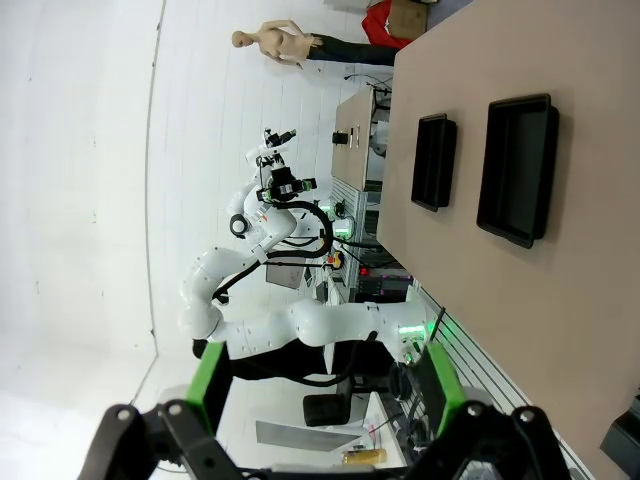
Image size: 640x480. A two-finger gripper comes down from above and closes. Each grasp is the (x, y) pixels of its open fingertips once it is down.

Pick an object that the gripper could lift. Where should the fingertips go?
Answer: [[512, 248], [518, 219]]

